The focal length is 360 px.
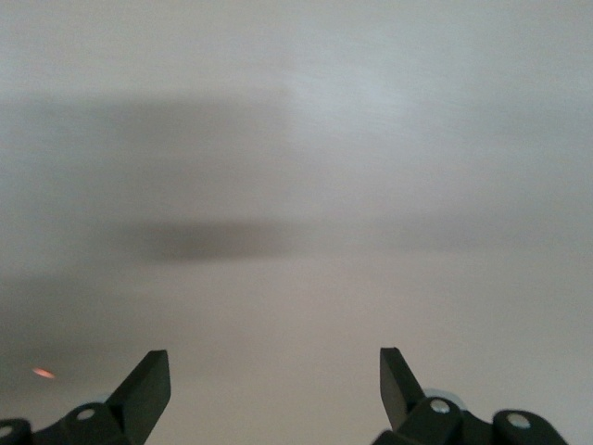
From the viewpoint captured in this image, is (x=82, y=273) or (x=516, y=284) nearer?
(x=82, y=273)

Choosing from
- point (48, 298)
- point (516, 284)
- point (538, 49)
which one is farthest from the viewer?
point (516, 284)

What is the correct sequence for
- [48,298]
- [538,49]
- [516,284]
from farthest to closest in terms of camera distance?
[516,284], [48,298], [538,49]

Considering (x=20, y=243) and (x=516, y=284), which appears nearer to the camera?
(x=20, y=243)

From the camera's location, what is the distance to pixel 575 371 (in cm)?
39.9

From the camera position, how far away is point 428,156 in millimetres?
315

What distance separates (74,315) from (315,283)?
229mm

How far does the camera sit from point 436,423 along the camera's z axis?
97 mm

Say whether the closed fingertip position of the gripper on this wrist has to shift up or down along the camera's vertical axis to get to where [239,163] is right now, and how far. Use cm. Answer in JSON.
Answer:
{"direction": "up", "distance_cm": 11.1}

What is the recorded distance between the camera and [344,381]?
378mm

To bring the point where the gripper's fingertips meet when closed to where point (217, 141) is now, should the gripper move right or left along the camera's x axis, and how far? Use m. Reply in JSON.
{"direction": "left", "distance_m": 0.057}

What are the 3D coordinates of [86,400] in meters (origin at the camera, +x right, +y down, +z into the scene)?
(-0.216, 0.180, 0.361)

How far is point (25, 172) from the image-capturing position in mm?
294

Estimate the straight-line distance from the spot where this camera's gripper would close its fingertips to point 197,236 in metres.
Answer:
0.183

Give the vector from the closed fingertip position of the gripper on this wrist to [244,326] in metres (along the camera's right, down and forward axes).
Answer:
(-0.043, 0.041, 0.187)

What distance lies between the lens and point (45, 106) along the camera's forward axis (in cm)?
28.0

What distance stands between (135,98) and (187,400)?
297mm

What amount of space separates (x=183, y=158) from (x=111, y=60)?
0.294ft

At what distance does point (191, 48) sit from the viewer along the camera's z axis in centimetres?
27.6

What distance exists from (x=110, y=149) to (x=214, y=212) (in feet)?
0.323

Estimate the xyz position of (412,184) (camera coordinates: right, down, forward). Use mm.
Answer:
(102, -35, 322)

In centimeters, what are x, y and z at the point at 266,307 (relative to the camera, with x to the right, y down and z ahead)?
(-3.1, 8.0, 34.6)

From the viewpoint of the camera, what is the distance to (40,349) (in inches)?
13.43

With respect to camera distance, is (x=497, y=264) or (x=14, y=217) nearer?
(x=14, y=217)

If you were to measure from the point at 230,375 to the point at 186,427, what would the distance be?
81mm

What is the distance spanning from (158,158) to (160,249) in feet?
0.269

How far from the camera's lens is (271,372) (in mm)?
368
